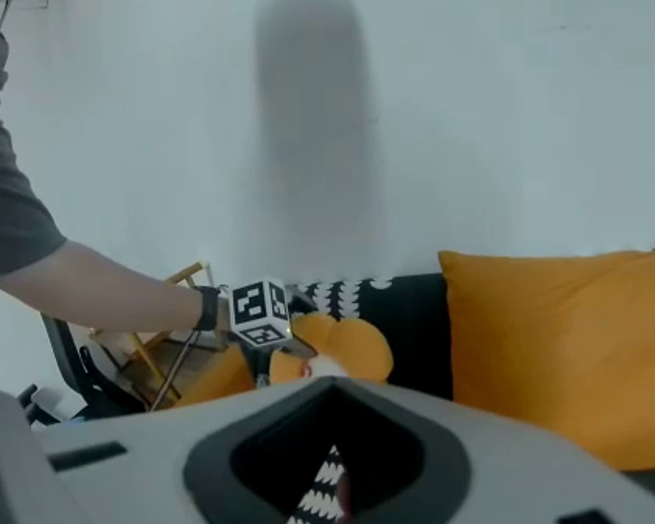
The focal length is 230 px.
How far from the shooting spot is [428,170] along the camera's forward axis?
353 mm

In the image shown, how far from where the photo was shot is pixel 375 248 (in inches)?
18.02

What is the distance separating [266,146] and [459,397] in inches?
21.95

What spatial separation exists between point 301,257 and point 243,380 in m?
0.374

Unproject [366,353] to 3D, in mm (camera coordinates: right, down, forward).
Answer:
(68, 164, 399)

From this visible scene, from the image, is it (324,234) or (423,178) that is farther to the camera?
(324,234)

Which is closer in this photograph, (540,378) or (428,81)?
(540,378)

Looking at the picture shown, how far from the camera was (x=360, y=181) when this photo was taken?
413 millimetres

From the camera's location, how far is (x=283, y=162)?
1.503 feet

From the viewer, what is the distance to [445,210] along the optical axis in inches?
14.51

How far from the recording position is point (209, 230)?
2.147ft

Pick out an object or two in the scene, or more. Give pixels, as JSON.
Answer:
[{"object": "large orange pillow", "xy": [591, 342]}]

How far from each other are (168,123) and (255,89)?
326 mm

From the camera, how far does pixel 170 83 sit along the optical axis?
0.473 metres

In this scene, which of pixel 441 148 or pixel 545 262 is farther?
pixel 441 148

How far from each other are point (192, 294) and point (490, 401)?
17.06 inches

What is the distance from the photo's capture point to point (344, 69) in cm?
32.8

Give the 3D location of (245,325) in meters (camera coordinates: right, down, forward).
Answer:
(-0.109, 0.084, 0.298)
